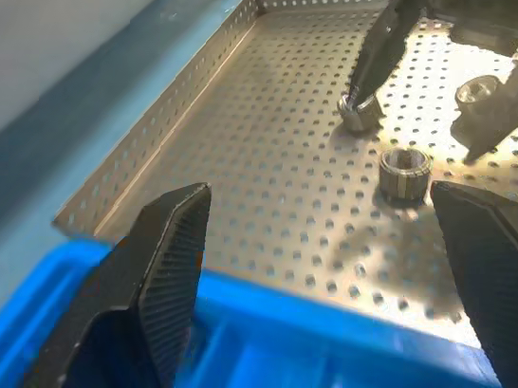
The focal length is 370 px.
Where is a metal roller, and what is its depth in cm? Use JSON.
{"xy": [405, 169], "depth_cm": 27.5}
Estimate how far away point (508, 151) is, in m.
0.273
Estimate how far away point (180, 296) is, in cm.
7.6
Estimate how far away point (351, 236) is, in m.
0.258
